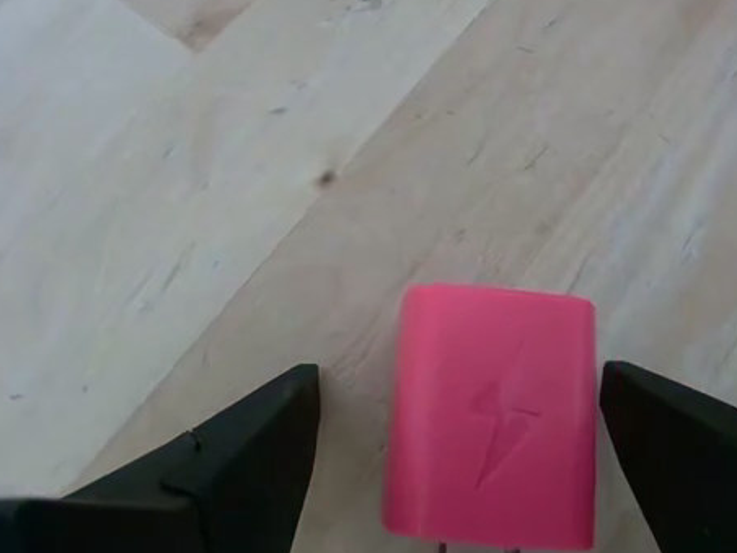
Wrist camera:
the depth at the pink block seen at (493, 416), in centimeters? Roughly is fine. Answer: It's 8cm away.
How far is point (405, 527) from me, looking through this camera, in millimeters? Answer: 76mm from the camera.
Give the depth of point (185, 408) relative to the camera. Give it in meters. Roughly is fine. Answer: The camera is 0.11m from point (185, 408).
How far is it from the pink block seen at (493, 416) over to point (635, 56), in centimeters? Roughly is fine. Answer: About 10cm apart.
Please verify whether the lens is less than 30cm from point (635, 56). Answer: yes
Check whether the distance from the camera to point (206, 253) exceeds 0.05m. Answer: yes
